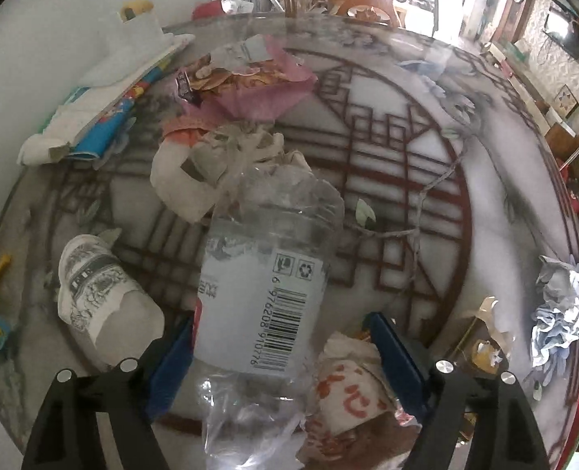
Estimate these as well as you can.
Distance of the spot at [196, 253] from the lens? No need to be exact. I'd estimate 16cm.
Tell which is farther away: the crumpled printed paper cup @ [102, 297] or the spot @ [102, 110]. The more distant is the spot @ [102, 110].
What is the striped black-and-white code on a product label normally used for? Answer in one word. Scanning
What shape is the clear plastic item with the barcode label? It is long and roughly cylindrical, like a bottle.
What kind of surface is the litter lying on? A dark, smooth surface with light lines
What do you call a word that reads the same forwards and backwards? A palindrome
